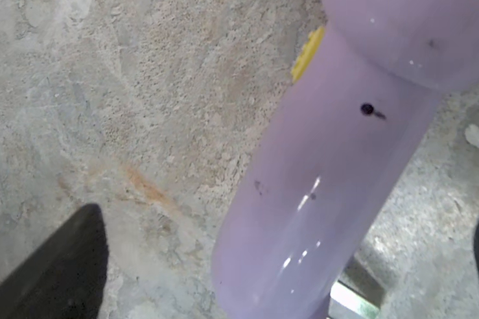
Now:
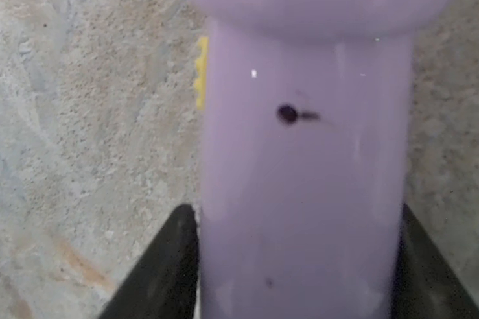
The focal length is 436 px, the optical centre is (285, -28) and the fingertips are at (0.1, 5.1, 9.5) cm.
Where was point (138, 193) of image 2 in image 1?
[197, 124]
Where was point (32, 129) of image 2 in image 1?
[115, 75]
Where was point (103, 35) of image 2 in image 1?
[180, 2]
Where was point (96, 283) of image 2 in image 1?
[155, 200]
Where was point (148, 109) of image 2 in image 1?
[211, 58]
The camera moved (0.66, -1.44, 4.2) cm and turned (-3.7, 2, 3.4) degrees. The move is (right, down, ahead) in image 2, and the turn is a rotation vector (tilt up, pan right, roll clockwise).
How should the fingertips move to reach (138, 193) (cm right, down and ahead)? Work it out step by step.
In image 1: (197, 124)
Lens distortion: small
With the camera's turn undone = (197, 124) rotated by (3.7, -2, -3.4) degrees = (191, 99)
Shift in y = 99 - 193 = -94 px
Pixels from centre = 99 - (-28) = 127 px
Depth = (focal length * move down - pixels from centre * move ahead) / shift = (436 * (-1.44) - 127 * 4.2) / (-94) = (-627.84 - 533.4) / (-94) = -1161.24 / (-94) = 12.4 cm
Right of the camera: about -4.1 cm
Down from the camera: about 5.8 cm
Offset = (right, down, depth) - fingertips = (-4.1, 5.8, 12.4) - (0.1, 5.1, 9.5) = (-4.2, 0.7, 2.9) cm
Would the fingertips close on that exact spot? no
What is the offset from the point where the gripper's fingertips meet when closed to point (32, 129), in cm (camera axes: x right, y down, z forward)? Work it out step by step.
In image 1: (115, 75)
Lens distortion: small
With the camera's turn undone = (115, 75) rotated by (3.7, -2, -3.4) degrees = (105, 57)
Shift in x = 105 - 32 = 73 px
Pixels from centre = 105 - 285 = -180 px
Depth = (focal length * move right - pixels from centre * move ahead) / shift = (436 * 0.66 - (-180) * 4.2) / 73 = (287.76 - (-756)) / 73 = 1043.76 / 73 = 14.3 cm
Right of the camera: about -8.3 cm
Down from the camera: about 4.7 cm
Offset = (right, down, depth) - fingertips = (-8.3, 4.7, 14.3) - (0.1, 5.1, 9.5) = (-8.4, -0.4, 4.8) cm
Would the fingertips close on that exact spot? no
